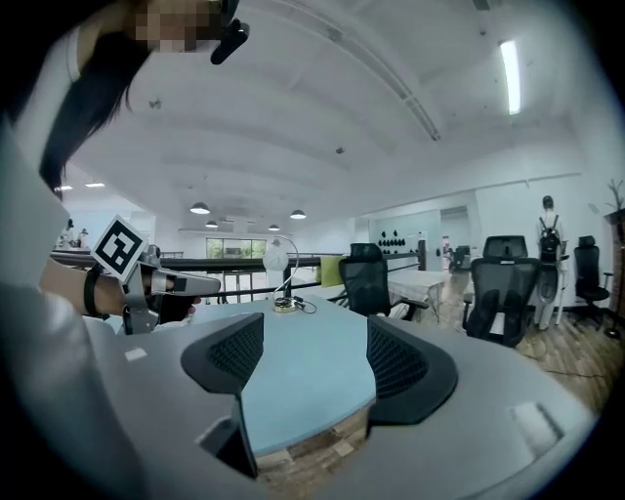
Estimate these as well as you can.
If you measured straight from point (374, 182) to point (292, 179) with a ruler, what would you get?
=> 2.49 meters
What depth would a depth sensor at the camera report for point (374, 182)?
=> 3.82 meters
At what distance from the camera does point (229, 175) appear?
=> 3.75 meters
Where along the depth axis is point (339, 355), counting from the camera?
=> 0.39 meters
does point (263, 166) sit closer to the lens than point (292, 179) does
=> yes
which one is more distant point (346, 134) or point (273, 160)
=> point (273, 160)
